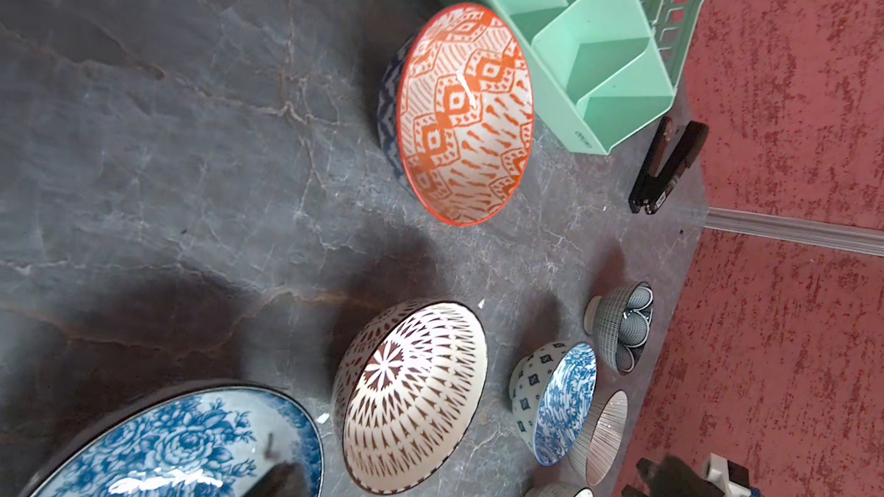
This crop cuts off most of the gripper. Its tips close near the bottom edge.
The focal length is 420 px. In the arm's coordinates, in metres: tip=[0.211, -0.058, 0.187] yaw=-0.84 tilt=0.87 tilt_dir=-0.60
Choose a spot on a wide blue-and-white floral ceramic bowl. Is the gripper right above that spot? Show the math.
Wide blue-and-white floral ceramic bowl: pixel (142, 486)
Where the gripper would land: (206, 281)
Gap right in the picture ≈ -0.042 m
Gap up in the picture ≈ -0.079 m
Picture right, in the arm's axes = (cos(yaw), sin(yaw)) = (cos(-0.84), sin(-0.84)) = (0.667, -0.745)
Picture up, in the arm's axes = (-sin(yaw), cos(yaw)) = (0.745, 0.667)
Move = gap right × picture right + gap up × picture up = -0.042 × (0.667, -0.745) + (-0.079) × (0.745, 0.667) = (-0.087, -0.021) m
Goal = tip + move = (0.211, -0.058) + (-0.087, -0.021) = (0.124, -0.079) m
Length of the move = √((-0.087)² + (-0.021)²) = 0.089 m
Lined up (within 0.02 m)? 0.089 ≥ 0.02, so no
